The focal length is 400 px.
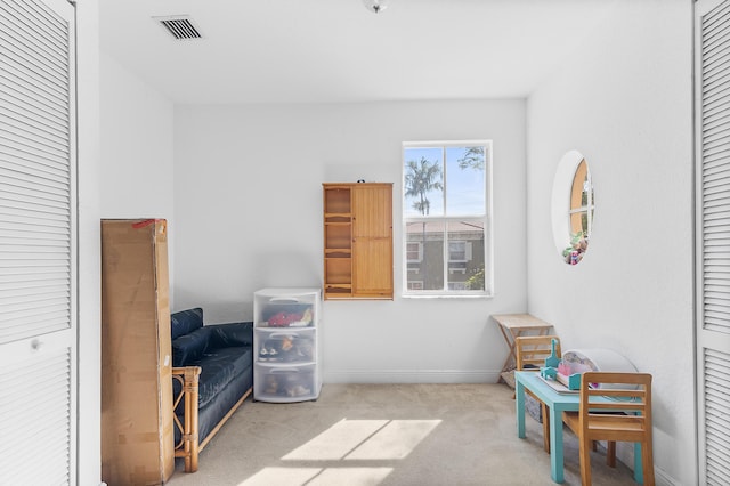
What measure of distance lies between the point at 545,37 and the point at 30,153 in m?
3.34

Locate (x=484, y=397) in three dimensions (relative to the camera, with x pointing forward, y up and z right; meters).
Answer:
(3.84, -1.49, 1.15)

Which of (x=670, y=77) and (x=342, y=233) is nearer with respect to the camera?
(x=670, y=77)

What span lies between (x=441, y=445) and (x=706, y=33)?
293cm

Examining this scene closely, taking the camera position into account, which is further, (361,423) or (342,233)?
(342,233)

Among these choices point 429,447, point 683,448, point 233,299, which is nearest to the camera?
point 683,448

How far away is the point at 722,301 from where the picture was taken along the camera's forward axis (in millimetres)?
1911

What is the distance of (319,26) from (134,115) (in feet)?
6.50

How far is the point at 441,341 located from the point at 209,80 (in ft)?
11.6

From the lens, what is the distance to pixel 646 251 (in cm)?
243

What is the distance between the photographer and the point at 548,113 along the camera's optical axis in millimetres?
3783

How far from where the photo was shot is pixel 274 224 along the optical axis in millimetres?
4391

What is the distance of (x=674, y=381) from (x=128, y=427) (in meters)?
3.14

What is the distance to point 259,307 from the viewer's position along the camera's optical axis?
3896 millimetres

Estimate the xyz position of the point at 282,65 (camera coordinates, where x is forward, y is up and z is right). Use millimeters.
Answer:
(3465, 1544, -720)

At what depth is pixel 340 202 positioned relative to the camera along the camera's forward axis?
14.1 feet

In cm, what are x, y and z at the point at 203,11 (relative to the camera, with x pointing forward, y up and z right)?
(266, 155, -108)

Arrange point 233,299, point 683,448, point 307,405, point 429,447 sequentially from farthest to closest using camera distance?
point 233,299
point 307,405
point 429,447
point 683,448

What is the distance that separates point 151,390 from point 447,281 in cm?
306

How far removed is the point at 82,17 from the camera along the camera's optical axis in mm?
1990

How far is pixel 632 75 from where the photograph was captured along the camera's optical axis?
254cm

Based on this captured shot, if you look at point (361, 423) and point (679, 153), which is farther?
point (361, 423)

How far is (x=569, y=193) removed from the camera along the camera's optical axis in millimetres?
3729
